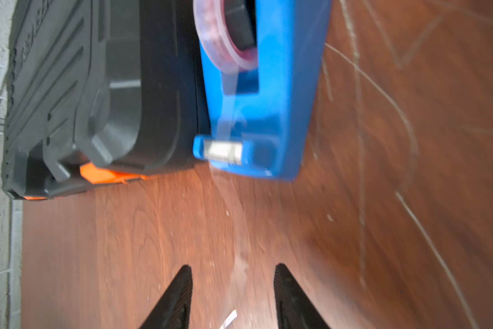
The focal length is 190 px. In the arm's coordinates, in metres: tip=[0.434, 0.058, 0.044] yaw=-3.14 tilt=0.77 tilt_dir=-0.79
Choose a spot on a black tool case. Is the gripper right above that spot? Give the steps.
Black tool case: pixel (106, 81)
Going straight down, the gripper lands at: (261, 257)
Offset right in the image ~ -0.041 m
Offset up in the image ~ 0.086 m
Image right, in the arm's axes = (cos(yaw), sin(yaw)) = (cos(-3.14), sin(-3.14)) = (-1.000, -0.002)
Image up, in the arm's axes = (-sin(yaw), cos(yaw)) = (0.002, -1.000)
Move = offset right * image right + offset up * image up = -0.041 * (-1.000, -0.002) + 0.086 * (0.002, -1.000) = (0.041, -0.086) m
Goal = tip + move = (0.434, 0.058) + (0.041, -0.086) = (0.475, -0.028) m
Distance to move = sqrt(0.041**2 + (-0.086)**2) = 0.095 m
Lined up (within 0.02 m)? 0.095 >= 0.02, so no
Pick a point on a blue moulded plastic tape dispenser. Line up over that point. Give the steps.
Blue moulded plastic tape dispenser: pixel (261, 38)
Going straight down, the gripper lands at: (261, 257)
Offset right in the image ~ 0.020 m
Offset up in the image ~ 0.101 m
Image right, in the arm's axes = (cos(yaw), sin(yaw)) = (cos(-3.14), sin(-3.14)) = (-1.000, -0.002)
Image up, in the arm's axes = (-sin(yaw), cos(yaw)) = (0.002, -1.000)
Move = offset right * image right + offset up * image up = 0.020 * (-1.000, -0.002) + 0.101 * (0.002, -1.000) = (-0.020, -0.101) m
Goal = tip + move = (0.434, 0.058) + (-0.020, -0.101) = (0.414, -0.043) m
Distance to move = sqrt((-0.020)**2 + (-0.101)**2) = 0.103 m
Lined up to begin with (within 0.02 m)? 0.103 >= 0.02, so no
